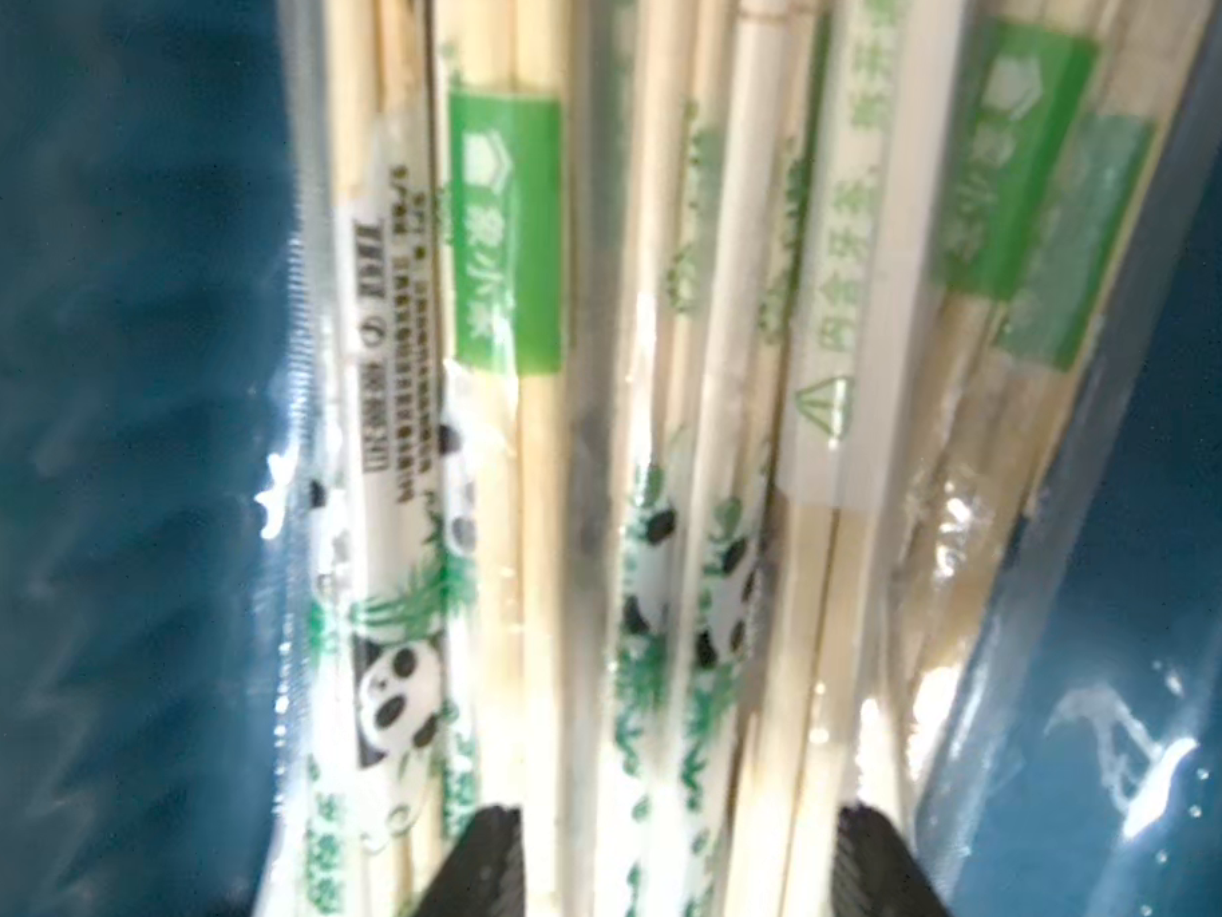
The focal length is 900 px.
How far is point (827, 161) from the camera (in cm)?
8.9
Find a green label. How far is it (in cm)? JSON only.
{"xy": [507, 131], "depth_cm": 8.9}
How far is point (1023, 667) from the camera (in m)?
0.12
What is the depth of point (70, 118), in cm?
9.0
